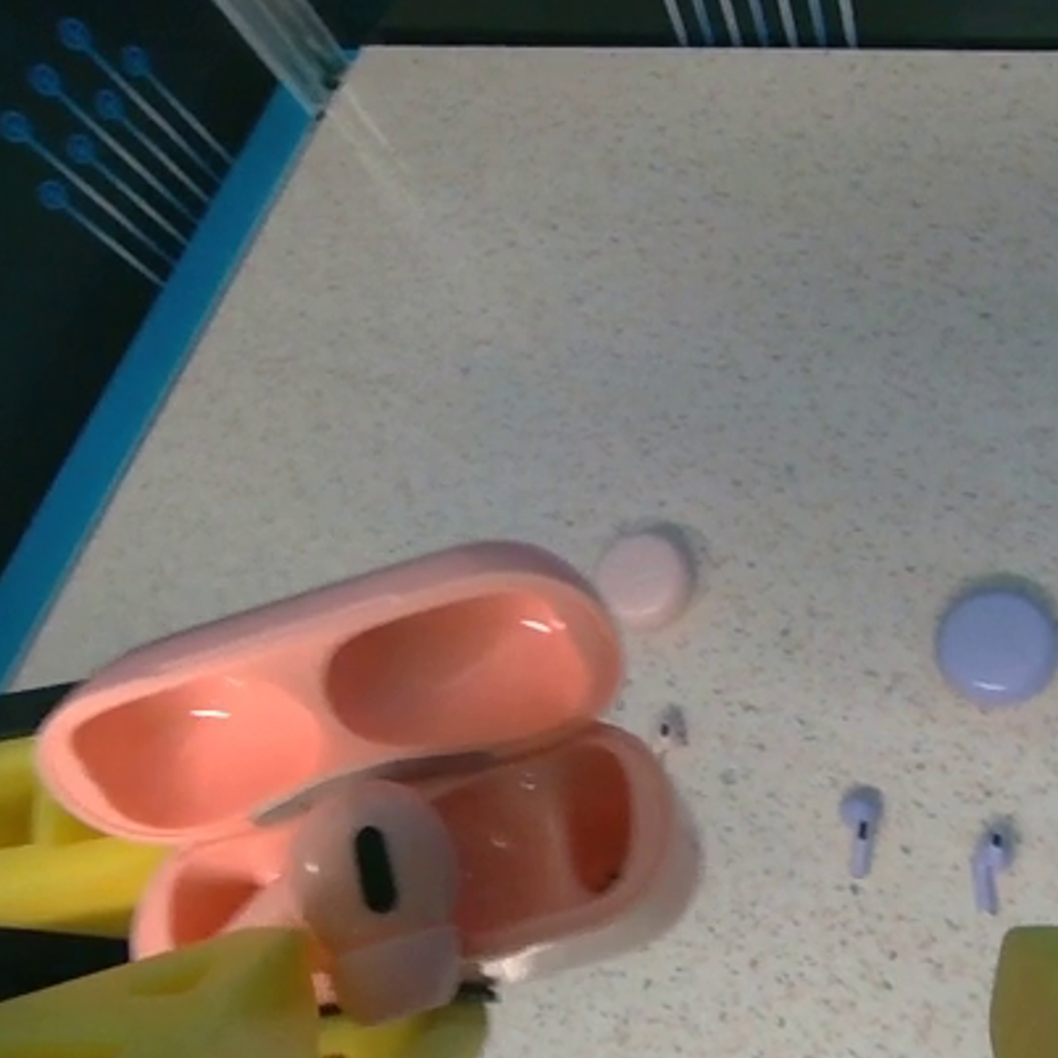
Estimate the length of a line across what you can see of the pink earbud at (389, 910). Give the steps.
Physical size ≈ 2.1 cm
Opposite edges: (293, 835), (459, 965)
Size in the image = √((459 - 293)² + (965 - 835)²) = 211 px
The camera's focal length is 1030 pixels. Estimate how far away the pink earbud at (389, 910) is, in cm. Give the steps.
Depth = focal length · physical size / size in the image = 1030 · 2.1 / 211 = 10.3 cm
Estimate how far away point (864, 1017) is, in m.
0.405
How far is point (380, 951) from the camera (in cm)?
10.3
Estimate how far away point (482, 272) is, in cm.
62.9
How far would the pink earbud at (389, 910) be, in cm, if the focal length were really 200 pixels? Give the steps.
Depth = focal length · physical size / size in the image = 200 · 2.1 / 211 = 2.0 cm
